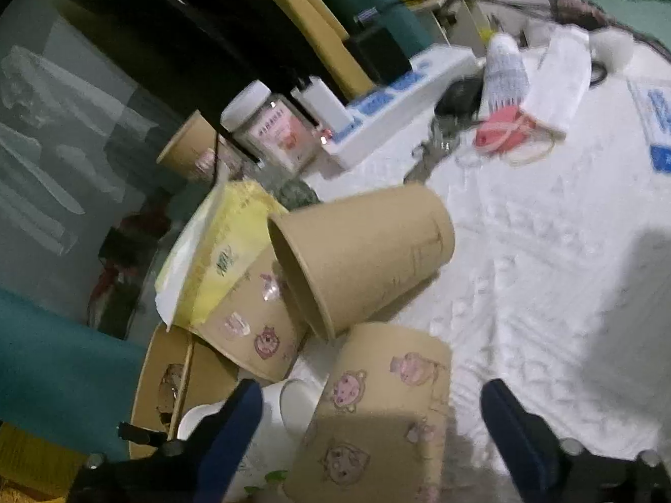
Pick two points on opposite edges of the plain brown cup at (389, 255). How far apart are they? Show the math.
True size ≈ 10.1 cm
Endpoints: (283, 282), (454, 239)
Size in pixels = √((454 − 283)² + (282 − 239)²) = 176 px
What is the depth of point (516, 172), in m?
0.185
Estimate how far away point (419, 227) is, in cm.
14.8
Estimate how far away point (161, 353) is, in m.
0.265
